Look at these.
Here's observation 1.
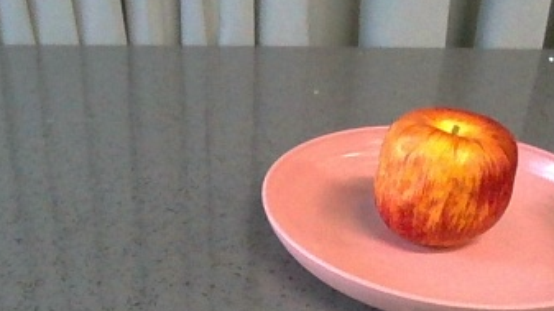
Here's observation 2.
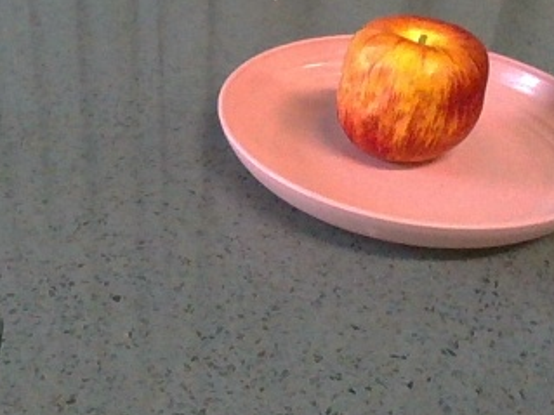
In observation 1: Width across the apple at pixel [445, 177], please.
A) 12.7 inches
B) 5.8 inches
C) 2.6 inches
C
